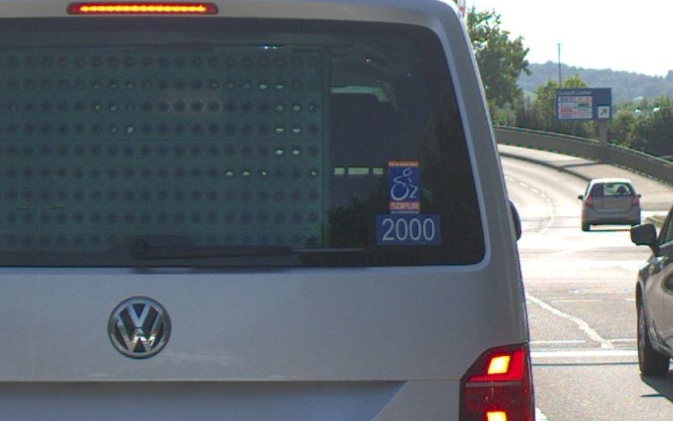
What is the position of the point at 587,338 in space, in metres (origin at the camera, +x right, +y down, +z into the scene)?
(2.13, 1.08, 24.80)

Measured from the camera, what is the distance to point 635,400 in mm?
19032

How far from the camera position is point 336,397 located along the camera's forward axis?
6.69 metres

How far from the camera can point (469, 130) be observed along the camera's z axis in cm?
654

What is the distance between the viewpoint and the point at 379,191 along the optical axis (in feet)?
21.2

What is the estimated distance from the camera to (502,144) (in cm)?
662

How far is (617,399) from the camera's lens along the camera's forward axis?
62.4 feet

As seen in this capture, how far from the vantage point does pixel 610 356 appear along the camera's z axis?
900 inches

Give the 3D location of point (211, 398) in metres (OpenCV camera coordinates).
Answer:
(-0.29, 0.43, 6.69)

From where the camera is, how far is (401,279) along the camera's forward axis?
6448 mm

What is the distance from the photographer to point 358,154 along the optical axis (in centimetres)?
648

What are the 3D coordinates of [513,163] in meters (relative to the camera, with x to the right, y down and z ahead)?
(0.40, -0.11, 6.66)
